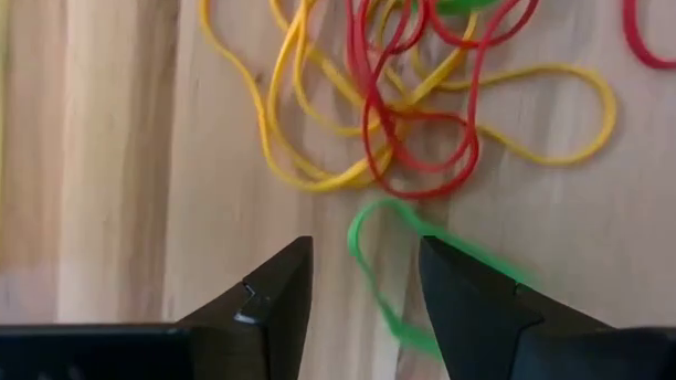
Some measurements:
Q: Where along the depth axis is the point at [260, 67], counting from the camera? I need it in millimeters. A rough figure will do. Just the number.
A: 118
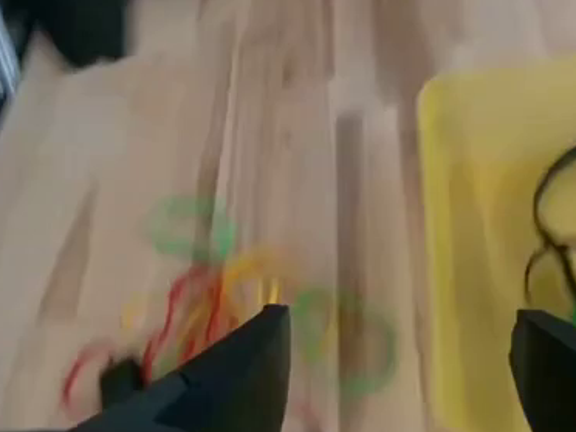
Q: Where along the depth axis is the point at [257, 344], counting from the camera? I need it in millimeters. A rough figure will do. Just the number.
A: 84
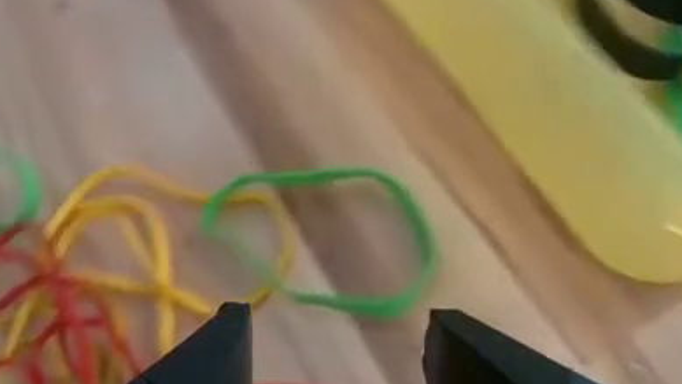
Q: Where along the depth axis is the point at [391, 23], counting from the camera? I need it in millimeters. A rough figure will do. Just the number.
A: 205
